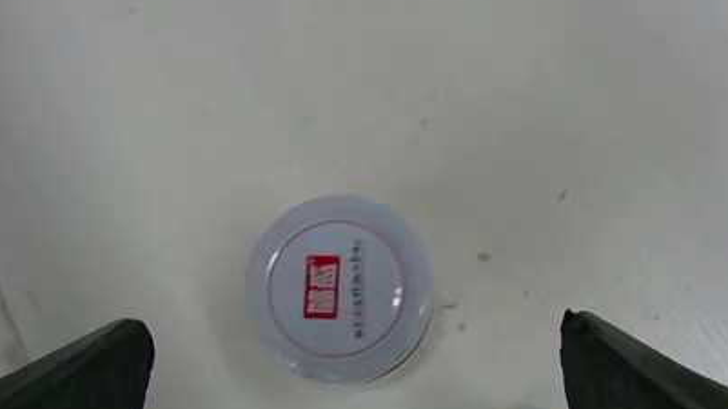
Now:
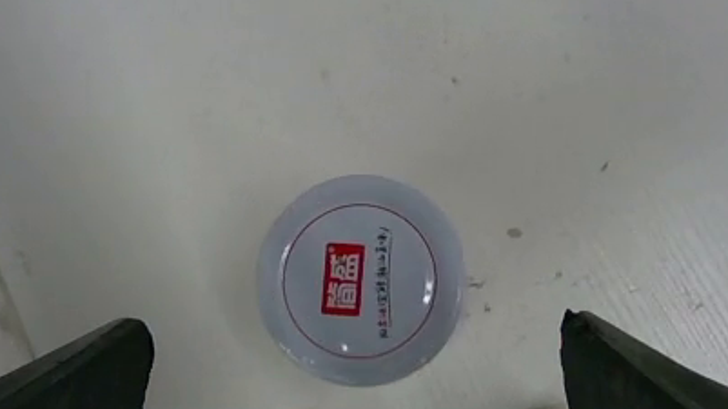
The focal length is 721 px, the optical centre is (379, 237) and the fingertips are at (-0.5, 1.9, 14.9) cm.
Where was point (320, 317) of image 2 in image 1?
[302, 321]
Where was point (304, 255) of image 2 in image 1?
[286, 267]
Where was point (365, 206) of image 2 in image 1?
[340, 222]
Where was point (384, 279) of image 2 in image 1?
[358, 285]
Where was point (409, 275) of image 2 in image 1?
[380, 281]
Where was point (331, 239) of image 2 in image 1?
[310, 252]
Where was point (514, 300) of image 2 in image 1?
[486, 319]
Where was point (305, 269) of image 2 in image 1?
[288, 280]
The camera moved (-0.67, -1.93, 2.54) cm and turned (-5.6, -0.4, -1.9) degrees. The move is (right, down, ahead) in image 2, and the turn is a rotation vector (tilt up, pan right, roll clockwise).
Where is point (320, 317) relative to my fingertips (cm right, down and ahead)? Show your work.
Match in image 1: (302, 321)
Lens distortion: small
Without the rotation = (302, 321) rotated by (5.6, 0.4, 1.9) degrees = (306, 248)
Parallax in y = 248 − 317 = -69 px
Pixels from centre = 248 − 237 = 11 px
Depth = (focal length × move down − pixels from centre × move ahead) / parallax = (721 × (-1.93) − 11 × 2.54) / (-69) = (-1391.53 − 27.94) / (-69) = -1419.47 / (-69) = 20.6 cm
Right of the camera = (x − centre x) × depth / focal length = (320 − 379) × 20.6 / 721 = -1.7 cm
Down from the camera = (y − centre y) × depth / focal length = (317 − 237) × 20.6 / 721 = 2.3 cm
From the fingertips = (right, down, depth) − fingertips = (-1.7, 2.3, 20.6) − (-0.5, 1.9, 14.9) = (-1.2, 0.4, 5.7) cm
Would the fingertips close on that exact spot? no
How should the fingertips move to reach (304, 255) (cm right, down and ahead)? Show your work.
Match in image 1: (286, 267)
Lens distortion: small
Without the rotation = (286, 267) rotated by (5.6, 0.4, 1.9) degrees = (291, 193)
Parallax in y = 193 − 255 = -62 px
Pixels from centre = 193 − 237 = -44 px
Depth = (focal length × move down − pixels from centre × move ahead) / parallax = (721 × (-1.93) − (-44) × 2.54) / (-62) = (-1391.53 − (-111.76)) / (-62) = -1279.77 / (-62) = 20.6 cm
Right of the camera = (x − centre x) × depth / focal length = (304 − 379) × 20.6 / 721 = -2.1 cm
Down from the camera = (y − centre y) × depth / focal length = (255 − 237) × 20.6 / 721 = 0.5 cm
From the fingertips = (right, down, depth) − fingertips = (-2.1, 0.5, 20.6) − (-0.5, 1.9, 14.9) = (-1.6, -1.4, 5.7) cm
Would the fingertips close on that exact spot? no
